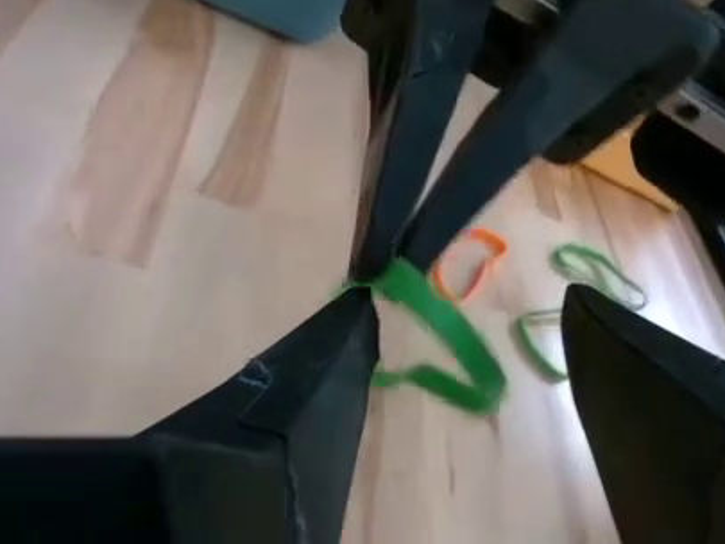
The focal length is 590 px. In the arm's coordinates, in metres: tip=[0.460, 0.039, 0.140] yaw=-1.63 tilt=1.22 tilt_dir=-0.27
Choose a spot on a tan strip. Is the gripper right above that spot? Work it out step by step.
Tan strip: at (147, 102)
Spot straight below the gripper: (244, 538)
Error right in the image ≈ -0.097 m
Error up in the image ≈ 0.187 m
Image right, in the arm's axes = (cos(yaw), sin(yaw)) = (cos(-1.63), sin(-1.63)) = (-0.059, -0.998)
Image up, in the arm's axes = (-sin(yaw), cos(yaw)) = (0.998, -0.059)
Move = error right · image right + error up · image up = -0.097 · (-0.059, -0.998) + 0.187 · (0.998, -0.059) = (0.192, 0.086) m
New position = tip + move = (0.460, 0.039) + (0.192, 0.086) = (0.652, 0.125) m
Distance to move = √(0.192² + 0.086²) = 0.210 m
Lined up (within 0.02 m)? 0.210 ≥ 0.02, so no
